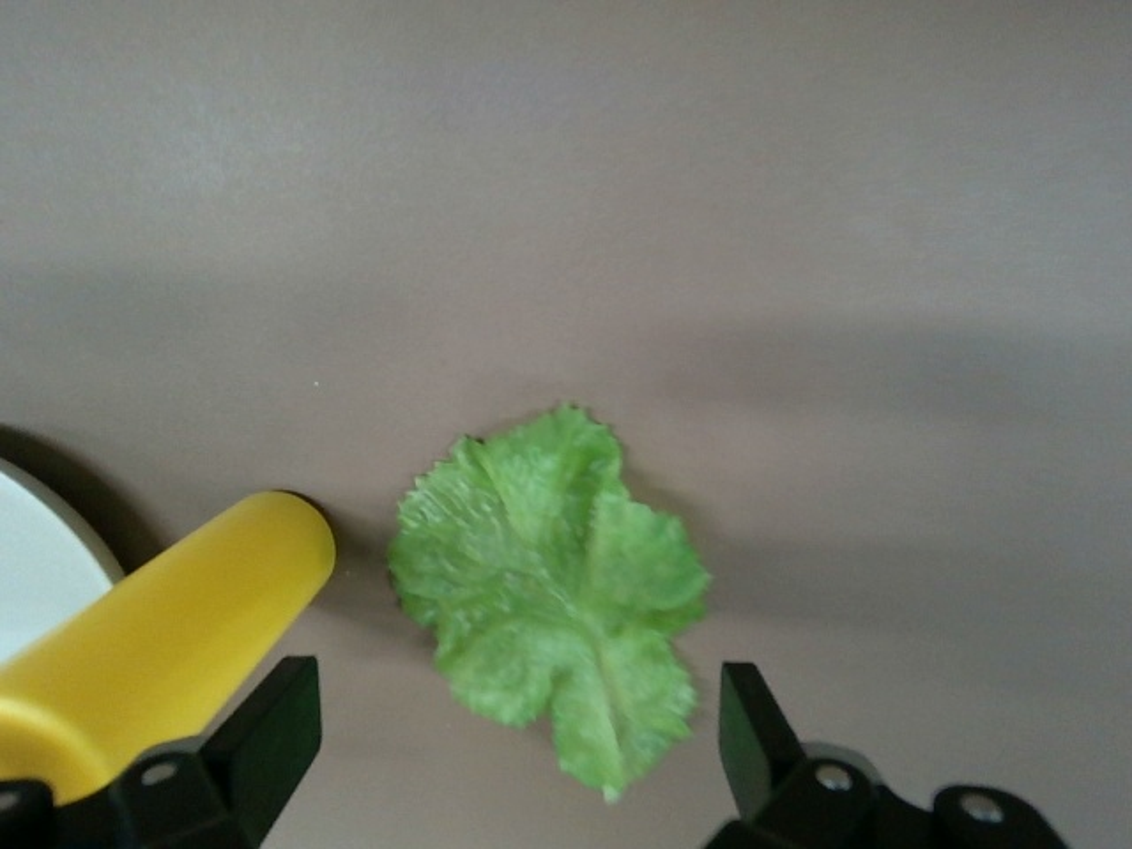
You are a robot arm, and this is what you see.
Please check if the leaf at x=552, y=584's width goes beyond 20 cm. Yes or no?
Answer:
no
In this picture, how far from the camera is the leaf at x=552, y=584?
Answer:
The distance between the lens and the leaf at x=552, y=584 is 26.8 cm.
Longest side of the leaf at x=552, y=584 — how long?
Answer:
The overall length of the leaf at x=552, y=584 works out to 15.2 cm.
